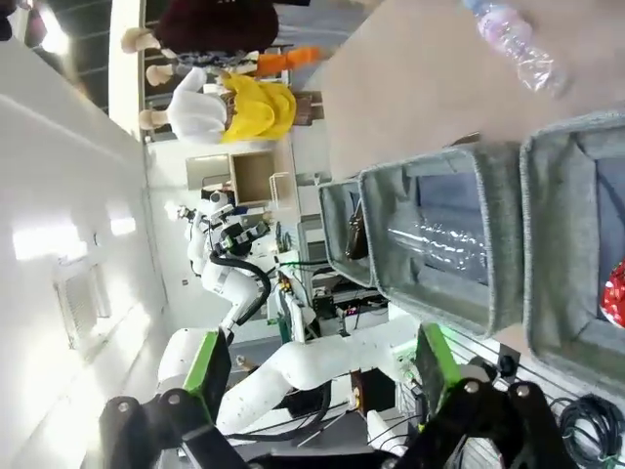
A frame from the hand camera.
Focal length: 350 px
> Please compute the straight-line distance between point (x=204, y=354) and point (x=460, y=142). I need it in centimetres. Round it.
Looks like 47 cm.
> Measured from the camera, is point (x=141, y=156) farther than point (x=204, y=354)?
yes
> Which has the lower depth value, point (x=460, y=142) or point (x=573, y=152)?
The nearer one is point (x=573, y=152).
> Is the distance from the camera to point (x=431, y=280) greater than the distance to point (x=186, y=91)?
no
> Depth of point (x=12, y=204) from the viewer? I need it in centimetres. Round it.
178 cm.
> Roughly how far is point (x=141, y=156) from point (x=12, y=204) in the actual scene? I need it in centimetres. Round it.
My estimate is 346 cm.
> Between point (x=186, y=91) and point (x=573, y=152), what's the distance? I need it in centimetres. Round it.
237 cm or so.
